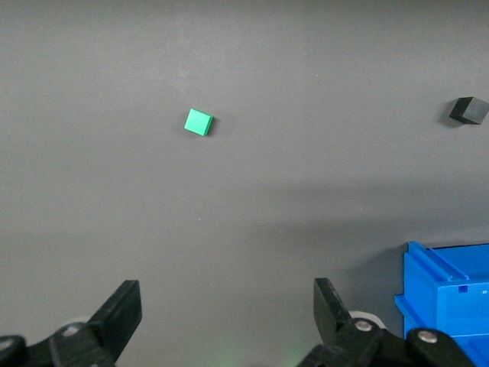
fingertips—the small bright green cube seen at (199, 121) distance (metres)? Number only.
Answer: 0.385
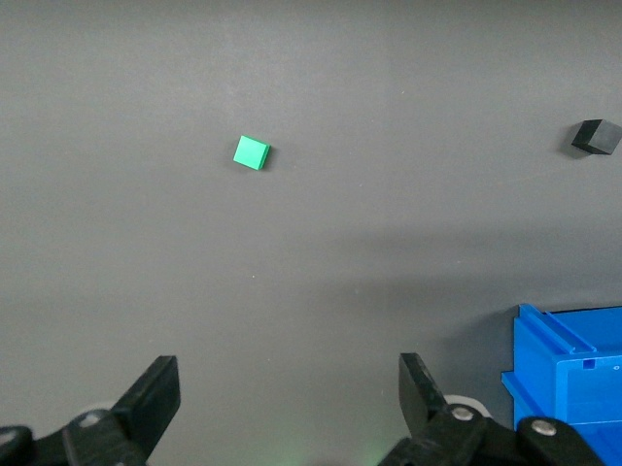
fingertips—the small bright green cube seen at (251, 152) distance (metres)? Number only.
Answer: 0.386
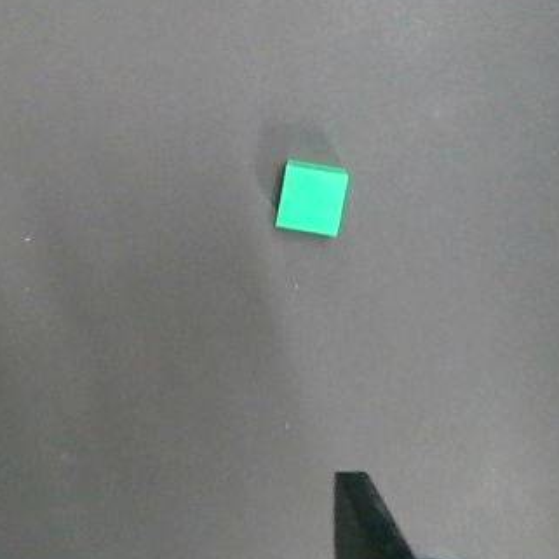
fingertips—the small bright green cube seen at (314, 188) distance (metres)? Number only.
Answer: 0.252
